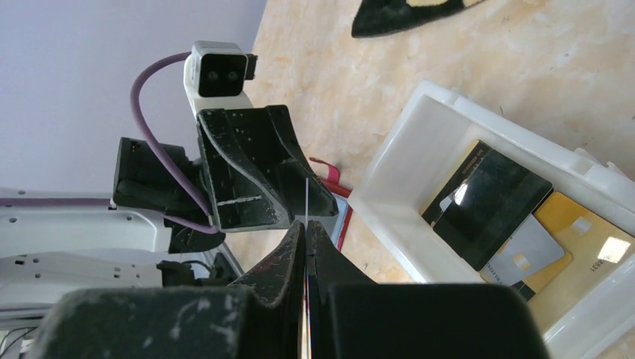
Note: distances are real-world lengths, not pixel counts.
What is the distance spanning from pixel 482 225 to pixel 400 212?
67 mm

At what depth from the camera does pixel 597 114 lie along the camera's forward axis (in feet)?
0.729

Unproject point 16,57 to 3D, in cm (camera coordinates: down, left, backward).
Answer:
(-21.1, 51.2, -54.6)

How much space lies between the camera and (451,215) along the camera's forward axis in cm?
28.0

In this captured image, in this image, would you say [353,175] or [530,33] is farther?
[353,175]

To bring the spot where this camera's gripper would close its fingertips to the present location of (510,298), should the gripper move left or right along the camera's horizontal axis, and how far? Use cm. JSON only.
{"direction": "right", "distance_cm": 2.4}

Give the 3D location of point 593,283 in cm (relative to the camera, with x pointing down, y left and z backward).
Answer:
(6.4, -17.4, -20.2)

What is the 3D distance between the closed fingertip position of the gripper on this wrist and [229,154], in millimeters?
118

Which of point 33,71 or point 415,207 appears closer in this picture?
point 415,207

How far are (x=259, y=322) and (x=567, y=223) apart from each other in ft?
0.820

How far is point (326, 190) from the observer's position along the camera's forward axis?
9.31 inches

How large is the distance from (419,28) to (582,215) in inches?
9.80

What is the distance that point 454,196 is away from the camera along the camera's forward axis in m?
0.281

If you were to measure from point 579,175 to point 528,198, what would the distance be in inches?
3.09

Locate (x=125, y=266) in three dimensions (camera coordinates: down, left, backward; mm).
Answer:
(120, 272, -454)

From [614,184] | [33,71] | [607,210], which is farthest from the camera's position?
[33,71]

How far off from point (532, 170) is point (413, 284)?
26.6 cm

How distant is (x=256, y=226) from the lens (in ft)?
0.774

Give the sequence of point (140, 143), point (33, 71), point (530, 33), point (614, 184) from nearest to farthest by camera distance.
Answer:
point (614, 184) < point (530, 33) < point (140, 143) < point (33, 71)

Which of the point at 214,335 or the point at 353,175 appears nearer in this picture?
the point at 214,335

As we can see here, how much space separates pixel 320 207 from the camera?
23.8 cm

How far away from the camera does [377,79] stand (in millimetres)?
396

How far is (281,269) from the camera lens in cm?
8.9

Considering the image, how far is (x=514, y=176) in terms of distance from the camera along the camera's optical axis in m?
0.244

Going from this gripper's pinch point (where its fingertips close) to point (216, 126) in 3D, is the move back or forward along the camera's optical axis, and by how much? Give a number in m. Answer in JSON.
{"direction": "forward", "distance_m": 0.106}

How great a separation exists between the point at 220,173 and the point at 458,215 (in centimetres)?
20.0

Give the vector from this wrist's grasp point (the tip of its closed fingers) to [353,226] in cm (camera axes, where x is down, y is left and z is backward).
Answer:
(3.4, -4.7, -23.8)
